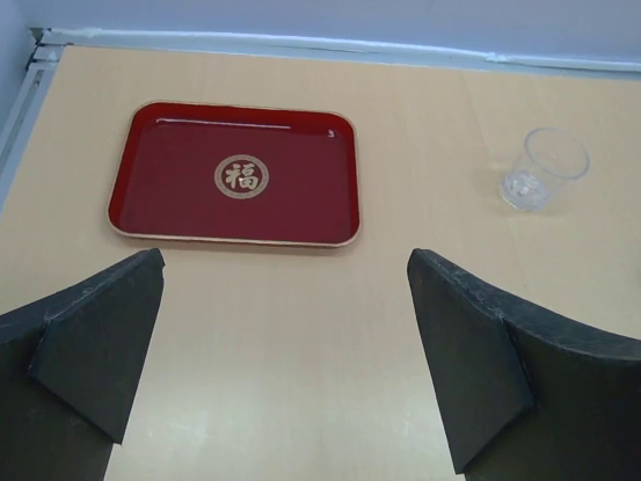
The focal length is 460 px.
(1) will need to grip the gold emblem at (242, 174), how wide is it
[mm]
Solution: 57 mm
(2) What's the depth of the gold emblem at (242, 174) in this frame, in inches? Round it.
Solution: 19 in
